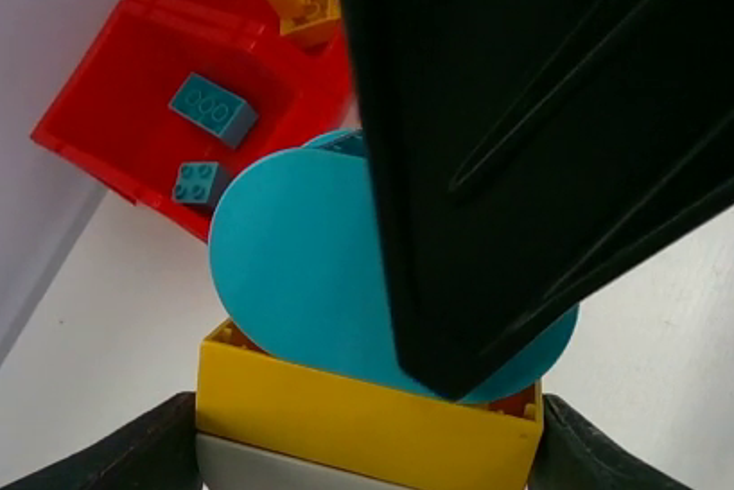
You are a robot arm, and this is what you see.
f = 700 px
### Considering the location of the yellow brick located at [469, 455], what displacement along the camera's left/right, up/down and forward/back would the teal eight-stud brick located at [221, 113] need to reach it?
13.0 centimeters right / 17.5 centimeters down / 37.2 centimeters back

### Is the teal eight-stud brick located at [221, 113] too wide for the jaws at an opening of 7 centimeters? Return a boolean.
false

